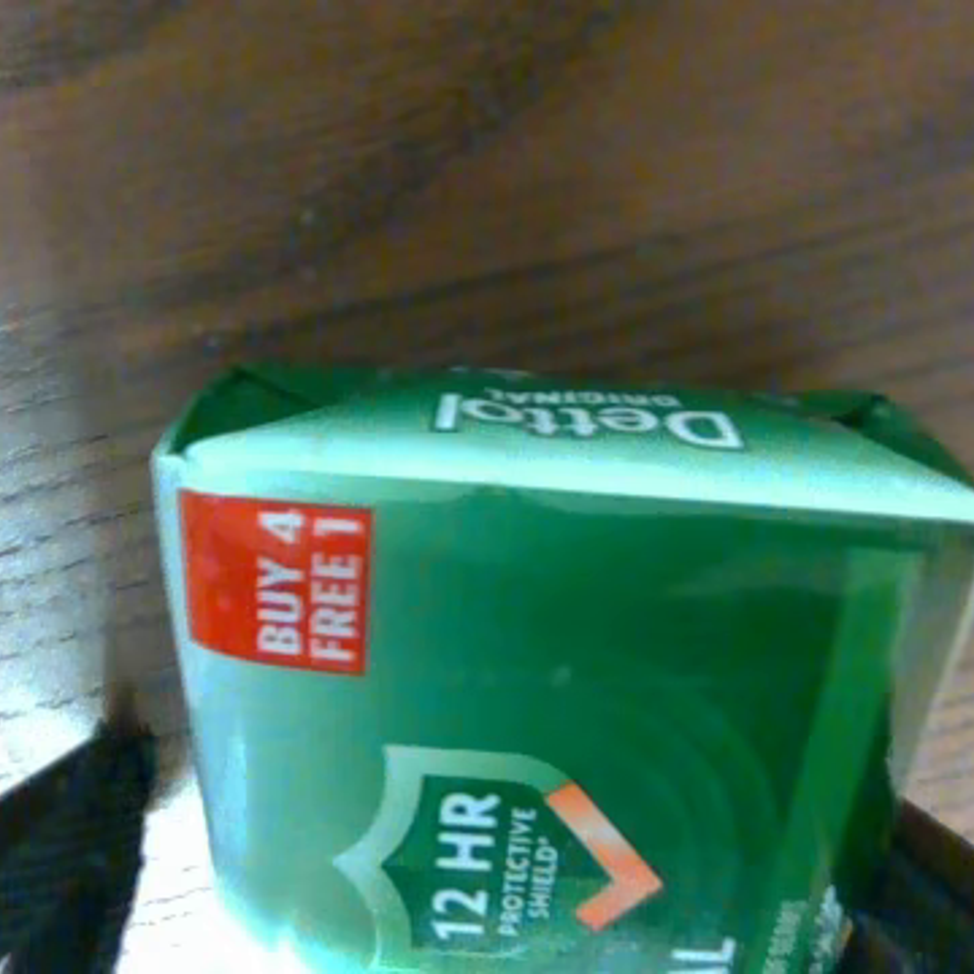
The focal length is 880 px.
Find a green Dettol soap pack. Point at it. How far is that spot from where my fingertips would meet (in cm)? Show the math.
Where the fingertips would meet: pixel (452, 805), depth ~ 9.5 cm
Green Dettol soap pack: pixel (574, 607), depth ~ 5.5 cm
Ahead = object depth - fingertip depth = 5.5 - 9.5 = -4.0 cm
Right of the fingertips ~ 0.8 cm
Down from the fingertips ~ -2.7 cm
Total distance = sqrt(ahead**2 + right**2 + down**2) = sqrt((-4.0)**2 + 0.8**2 + (-2.7)**2) = 4.9 cm
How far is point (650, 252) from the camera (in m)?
0.072
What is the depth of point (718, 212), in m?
0.071
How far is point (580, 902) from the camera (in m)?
0.063
